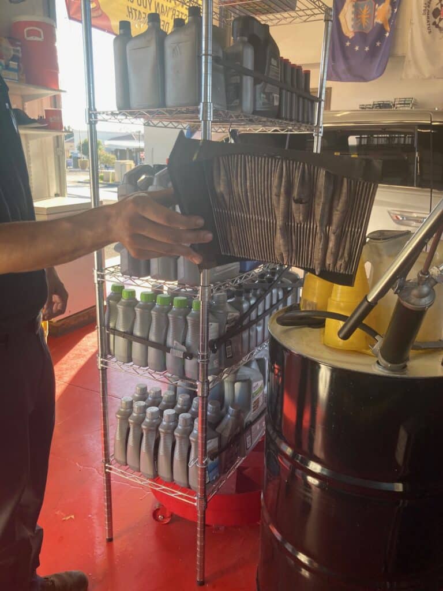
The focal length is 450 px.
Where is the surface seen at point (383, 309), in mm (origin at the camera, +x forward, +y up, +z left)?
(1161, -35, -418)

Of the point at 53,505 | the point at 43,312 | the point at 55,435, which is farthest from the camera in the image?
the point at 55,435

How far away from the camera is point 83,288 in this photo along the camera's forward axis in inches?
159

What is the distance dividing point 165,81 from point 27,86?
2278mm

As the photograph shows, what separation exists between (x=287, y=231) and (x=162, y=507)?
1478 millimetres

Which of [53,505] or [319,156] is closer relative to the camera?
[319,156]

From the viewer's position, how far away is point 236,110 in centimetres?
157

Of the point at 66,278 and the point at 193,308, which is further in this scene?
the point at 66,278

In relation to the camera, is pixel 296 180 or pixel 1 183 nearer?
pixel 296 180

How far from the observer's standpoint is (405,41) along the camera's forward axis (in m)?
5.19

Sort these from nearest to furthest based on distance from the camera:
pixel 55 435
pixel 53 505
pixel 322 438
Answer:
1. pixel 322 438
2. pixel 53 505
3. pixel 55 435

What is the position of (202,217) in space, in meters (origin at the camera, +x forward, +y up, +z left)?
(1.01, 0.18, 0.04)

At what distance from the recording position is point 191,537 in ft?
6.00

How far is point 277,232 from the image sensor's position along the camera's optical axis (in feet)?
3.41

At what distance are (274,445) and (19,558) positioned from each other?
796mm

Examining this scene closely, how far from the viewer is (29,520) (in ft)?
4.43

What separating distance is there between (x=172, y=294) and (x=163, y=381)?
0.35m

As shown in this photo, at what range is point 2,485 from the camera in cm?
120

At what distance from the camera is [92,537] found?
5.94ft

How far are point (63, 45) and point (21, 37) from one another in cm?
56

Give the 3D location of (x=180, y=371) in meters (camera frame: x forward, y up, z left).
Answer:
(1.63, -0.27, 0.15)

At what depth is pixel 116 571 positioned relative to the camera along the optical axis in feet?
5.46

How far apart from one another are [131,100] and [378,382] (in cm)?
121
